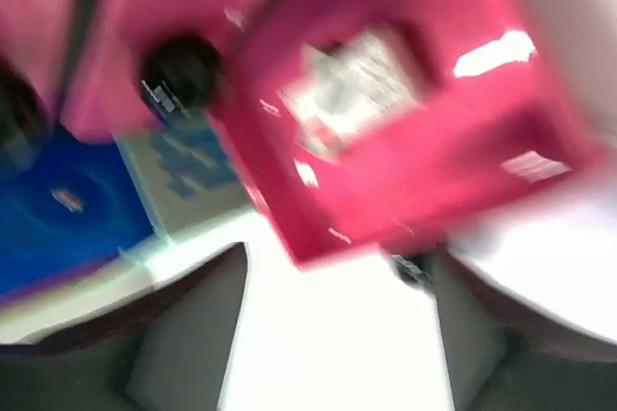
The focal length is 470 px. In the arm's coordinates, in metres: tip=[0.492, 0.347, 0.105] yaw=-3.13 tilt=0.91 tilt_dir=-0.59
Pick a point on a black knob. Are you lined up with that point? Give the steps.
Black knob: pixel (180, 80)
Going straight down, the gripper lands at: (468, 195)
Gap right in the picture: about -0.052 m
Gap up in the picture: about 0.052 m
Picture right, in the arm's axes = (cos(yaw), sin(yaw)) = (cos(-3.13), sin(-3.13)) = (-1.000, -0.012)
Picture up, in the arm's axes = (-sin(yaw), cos(yaw)) = (0.012, -1.000)
Move = gap right * picture right + gap up * picture up = -0.052 * (-1.000, -0.012) + 0.052 * (0.012, -1.000) = (0.053, -0.051) m
Target = tip + move = (0.492, 0.347) + (0.053, -0.051) = (0.545, 0.296) m
Length of the move = sqrt(0.053^2 + (-0.051)^2) = 0.074 m
Lined up (within 0.02 m)? 0.074 >= 0.02, so no
